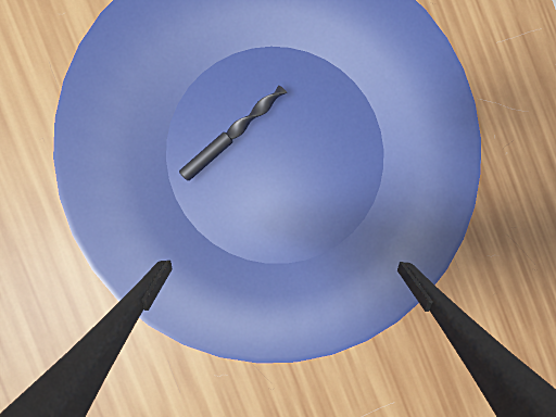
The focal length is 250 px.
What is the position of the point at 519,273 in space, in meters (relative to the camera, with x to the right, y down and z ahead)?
(0.165, 0.044, 0.173)

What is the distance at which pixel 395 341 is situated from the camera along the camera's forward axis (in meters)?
0.165

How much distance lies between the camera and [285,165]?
158mm

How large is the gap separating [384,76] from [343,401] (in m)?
0.207

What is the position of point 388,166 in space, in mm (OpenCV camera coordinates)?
(71, -27, 162)

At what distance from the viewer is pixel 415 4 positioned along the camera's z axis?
0.148m

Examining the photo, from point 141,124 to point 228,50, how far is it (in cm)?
6.9

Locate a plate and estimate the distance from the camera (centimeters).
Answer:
[282,187], 15.7 centimeters

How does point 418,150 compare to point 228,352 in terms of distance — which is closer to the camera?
point 228,352

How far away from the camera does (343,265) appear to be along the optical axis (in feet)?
0.509

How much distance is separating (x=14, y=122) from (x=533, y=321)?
35.6 cm

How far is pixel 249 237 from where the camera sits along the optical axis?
0.509 feet

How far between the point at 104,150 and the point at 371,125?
0.522 feet

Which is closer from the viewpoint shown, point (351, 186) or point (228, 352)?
point (228, 352)

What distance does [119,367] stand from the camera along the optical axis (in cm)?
15.2

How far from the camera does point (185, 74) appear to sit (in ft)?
0.499

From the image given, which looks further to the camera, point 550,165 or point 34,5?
point 550,165

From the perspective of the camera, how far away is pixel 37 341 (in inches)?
5.84
